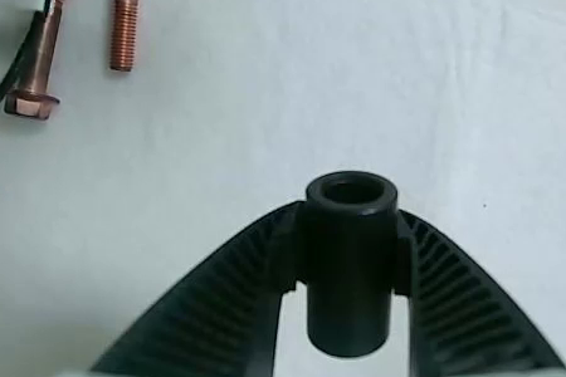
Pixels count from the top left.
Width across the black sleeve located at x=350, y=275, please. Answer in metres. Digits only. 0.021
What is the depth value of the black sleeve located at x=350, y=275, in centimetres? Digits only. 12.1
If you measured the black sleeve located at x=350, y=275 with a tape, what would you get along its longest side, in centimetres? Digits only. 4.2
